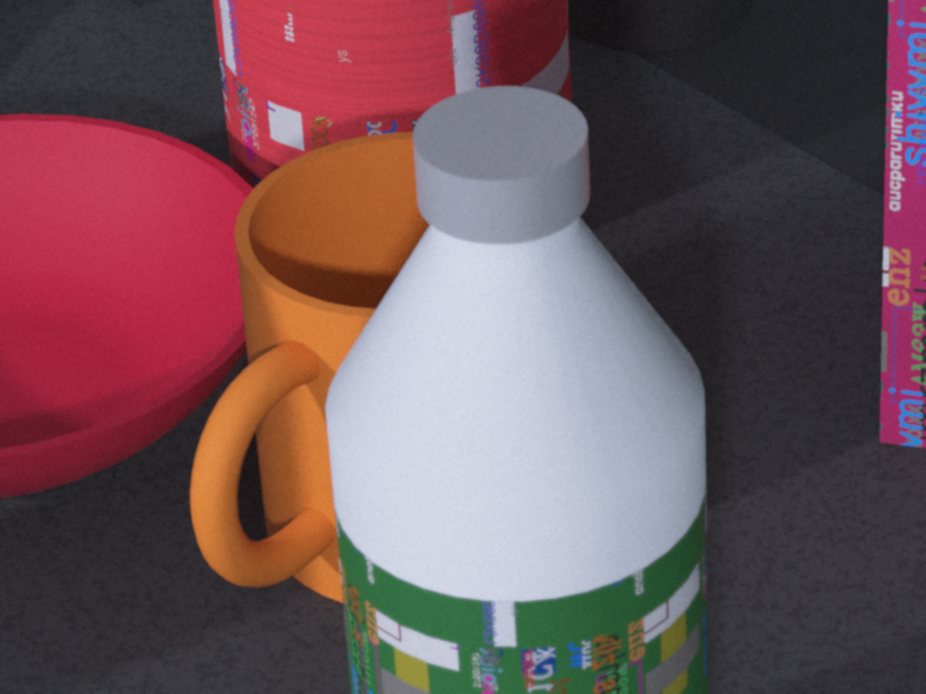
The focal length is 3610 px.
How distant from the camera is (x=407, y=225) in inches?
32.69

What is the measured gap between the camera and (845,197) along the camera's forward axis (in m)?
0.934

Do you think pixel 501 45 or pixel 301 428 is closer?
pixel 301 428

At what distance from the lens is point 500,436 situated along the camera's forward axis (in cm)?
62.3

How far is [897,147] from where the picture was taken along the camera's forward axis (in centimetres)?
79.9

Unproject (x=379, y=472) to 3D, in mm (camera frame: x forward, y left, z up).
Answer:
(633, 15, -22)

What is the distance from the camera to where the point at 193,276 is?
891mm

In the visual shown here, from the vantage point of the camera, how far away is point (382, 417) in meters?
0.633

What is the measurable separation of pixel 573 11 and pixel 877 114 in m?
0.092

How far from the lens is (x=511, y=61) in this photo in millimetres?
885

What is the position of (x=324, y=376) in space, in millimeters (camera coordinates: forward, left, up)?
(775, 30, -6)

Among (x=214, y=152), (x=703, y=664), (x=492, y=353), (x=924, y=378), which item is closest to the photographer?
(x=492, y=353)

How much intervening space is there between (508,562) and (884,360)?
225 millimetres

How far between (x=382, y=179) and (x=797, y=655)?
0.143 metres

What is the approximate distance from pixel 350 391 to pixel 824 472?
0.225 m

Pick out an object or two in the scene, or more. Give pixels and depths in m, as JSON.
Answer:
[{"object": "bottle", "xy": [518, 437], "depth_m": 0.623}]

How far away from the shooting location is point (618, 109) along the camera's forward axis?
0.974 meters

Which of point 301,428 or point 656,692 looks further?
point 301,428
